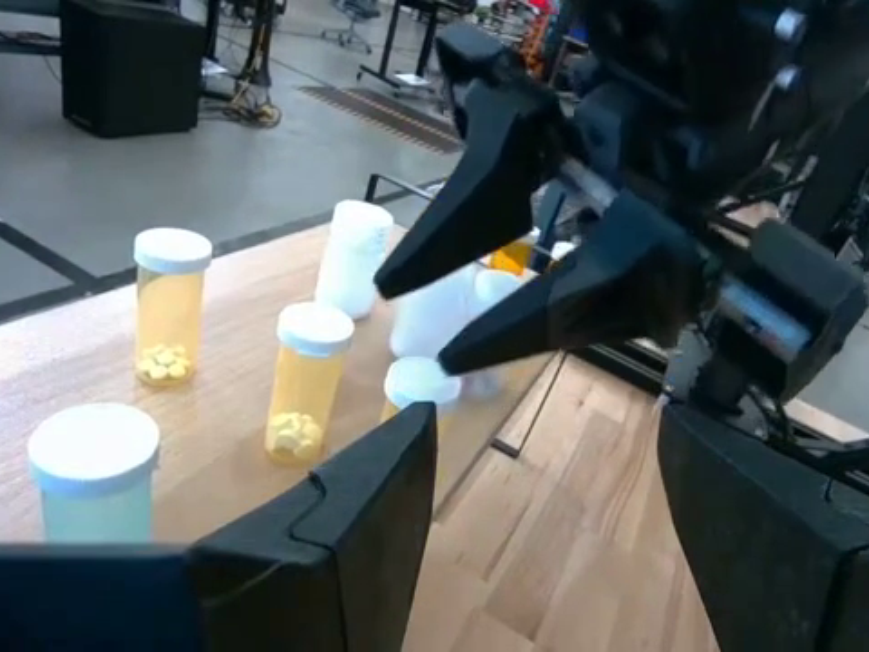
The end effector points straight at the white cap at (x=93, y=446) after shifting four inches left and one inch down.
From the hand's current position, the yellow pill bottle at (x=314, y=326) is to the left.
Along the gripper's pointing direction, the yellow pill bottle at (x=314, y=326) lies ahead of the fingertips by four inches.
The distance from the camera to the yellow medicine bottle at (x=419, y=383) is eight inches.
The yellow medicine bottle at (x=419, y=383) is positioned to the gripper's left.
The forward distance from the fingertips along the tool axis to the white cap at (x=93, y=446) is one inch.
